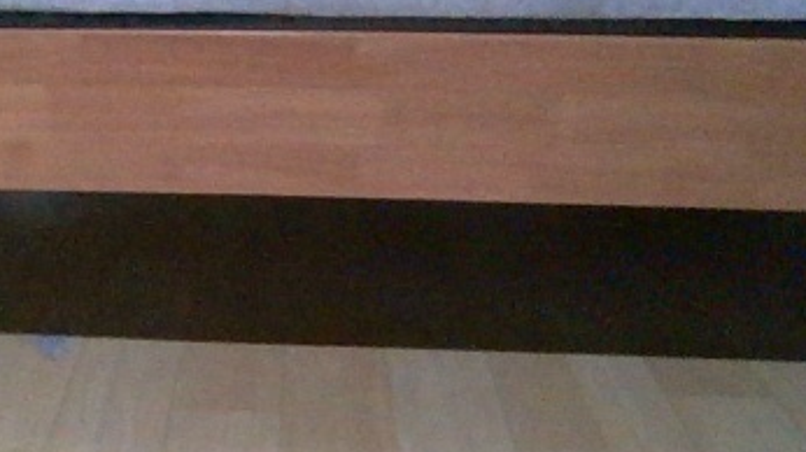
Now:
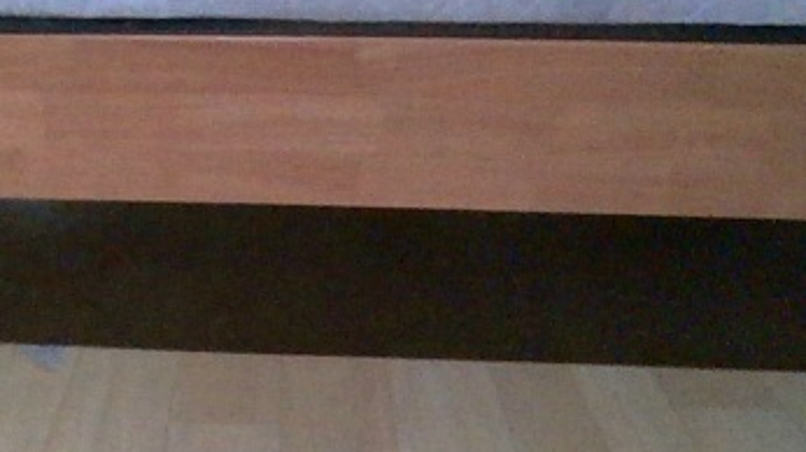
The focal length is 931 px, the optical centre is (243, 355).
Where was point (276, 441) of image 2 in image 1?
[276, 427]
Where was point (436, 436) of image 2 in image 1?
[433, 423]
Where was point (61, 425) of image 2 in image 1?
[66, 412]
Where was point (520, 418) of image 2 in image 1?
[516, 405]
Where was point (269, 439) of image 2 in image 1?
[269, 425]
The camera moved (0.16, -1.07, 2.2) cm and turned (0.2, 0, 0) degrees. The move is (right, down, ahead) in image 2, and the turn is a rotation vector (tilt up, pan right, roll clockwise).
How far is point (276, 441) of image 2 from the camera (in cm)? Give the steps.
Match in image 1: (276, 427)
Lens distortion: small
With the camera's turn undone = (276, 427) rotated by (-0.2, 0, 0) degrees = (276, 430)
Disparity in y = 430 - 441 = -11 px
Pixels from centre = 430 - 355 = 75 px
Depth = (focal length * move down - pixels from centre * move ahead) / disparity = (931 * (-1.07) - 75 * 2.2) / (-11) = (-996.17 - 165) / (-11) = -1161.17 / (-11) = 105.6 cm
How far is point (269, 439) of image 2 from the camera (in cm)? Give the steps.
Match in image 1: (269, 425)
Lens distortion: small
With the camera's turn undone = (269, 425) rotated by (-0.2, 0, 0) degrees = (269, 428)
Disparity in y = 428 - 439 = -11 px
Pixels from centre = 428 - 355 = 73 px
Depth = (focal length * move down - pixels from centre * move ahead) / disparity = (931 * (-1.07) - 73 * 2.2) / (-11) = (-996.17 - 160.6) / (-11) = -1156.77 / (-11) = 105.2 cm
